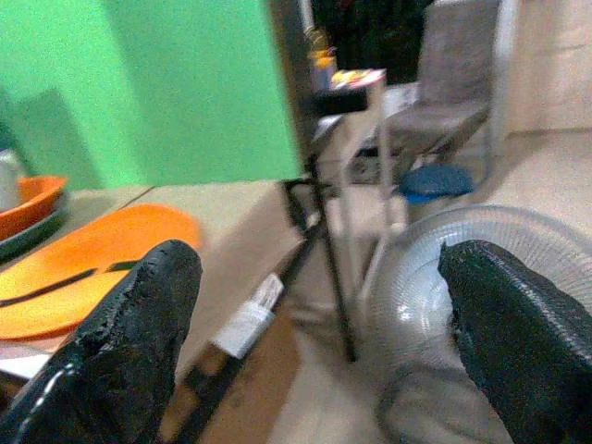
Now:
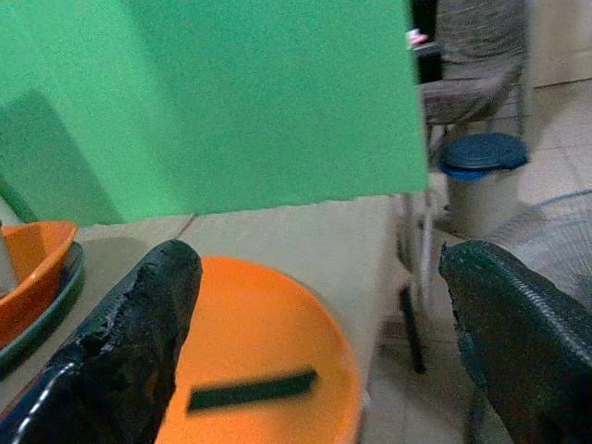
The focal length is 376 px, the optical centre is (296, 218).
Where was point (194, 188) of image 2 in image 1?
[153, 166]
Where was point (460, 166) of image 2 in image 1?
[413, 191]
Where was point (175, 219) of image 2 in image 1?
[139, 187]
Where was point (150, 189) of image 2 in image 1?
[124, 164]
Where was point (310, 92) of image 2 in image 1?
[223, 104]
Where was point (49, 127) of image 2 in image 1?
[60, 113]
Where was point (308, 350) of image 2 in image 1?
hidden
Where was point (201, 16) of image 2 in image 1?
[158, 50]
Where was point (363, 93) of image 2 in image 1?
[254, 108]
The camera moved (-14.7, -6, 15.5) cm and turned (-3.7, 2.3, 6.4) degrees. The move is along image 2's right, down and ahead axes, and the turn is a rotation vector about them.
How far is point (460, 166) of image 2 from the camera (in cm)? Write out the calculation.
In image 1: (413, 191)
Lens distortion: small
Without the rotation = (413, 191) rotated by (3.7, -2.3, -6.4) degrees = (392, 155)
Shift in x = 392 - 460 = -68 px
Pixels from centre = 392 - 296 = 96 px
Depth = (focal length * move right - pixels from centre * move ahead) / shift = (376 * (-14.7) - 96 * 15.5) / (-68) = (-5527.2 - 1488) / (-68) = -7015.2 / (-68) = 103.2 cm
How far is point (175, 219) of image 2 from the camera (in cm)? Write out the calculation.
In image 1: (139, 187)
Lens distortion: small
Without the rotation = (139, 187) rotated by (3.7, -2.3, -6.4) degrees = (116, 181)
Shift in x = 116 - 175 = -59 px
Pixels from centre = 116 - 296 = -180 px
Depth = (focal length * move right - pixels from centre * move ahead) / shift = (376 * (-14.7) - (-180) * 15.5) / (-59) = (-5527.2 - (-2790)) / (-59) = -2737.2 / (-59) = 46.4 cm
